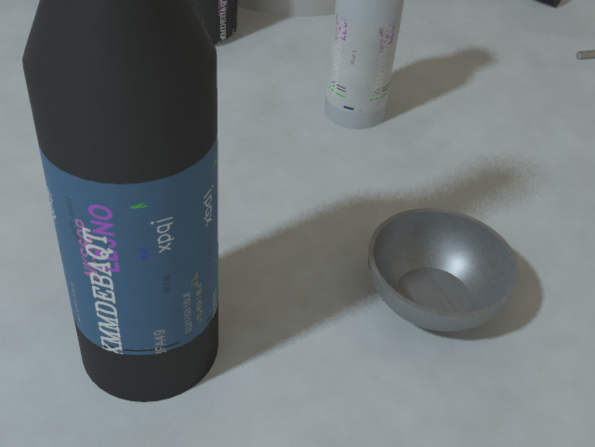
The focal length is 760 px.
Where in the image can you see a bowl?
(442, 268)

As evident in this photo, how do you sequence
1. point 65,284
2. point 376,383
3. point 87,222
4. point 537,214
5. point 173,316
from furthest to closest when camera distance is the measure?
point 537,214
point 65,284
point 376,383
point 173,316
point 87,222

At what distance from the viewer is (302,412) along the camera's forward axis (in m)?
0.406

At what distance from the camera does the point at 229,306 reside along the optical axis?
45.6 cm

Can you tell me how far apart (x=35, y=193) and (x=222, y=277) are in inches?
5.86

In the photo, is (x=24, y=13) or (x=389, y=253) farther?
(x=24, y=13)

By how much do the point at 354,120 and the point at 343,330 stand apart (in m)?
0.203

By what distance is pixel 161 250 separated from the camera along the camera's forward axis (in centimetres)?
33.2

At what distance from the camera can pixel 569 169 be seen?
57.9cm

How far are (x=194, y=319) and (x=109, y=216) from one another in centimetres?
8.6

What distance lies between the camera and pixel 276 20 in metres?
0.718

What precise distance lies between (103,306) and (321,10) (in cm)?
45.8

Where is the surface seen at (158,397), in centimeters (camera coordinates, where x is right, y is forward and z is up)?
(-7.3, 40.3, -9.2)

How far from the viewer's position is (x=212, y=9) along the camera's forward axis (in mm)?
648

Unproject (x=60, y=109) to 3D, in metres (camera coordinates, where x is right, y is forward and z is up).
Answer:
(-0.088, 0.283, 0.042)

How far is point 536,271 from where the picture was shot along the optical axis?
49.6 cm

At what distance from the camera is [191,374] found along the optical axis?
40.5cm

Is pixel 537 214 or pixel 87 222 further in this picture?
pixel 537 214
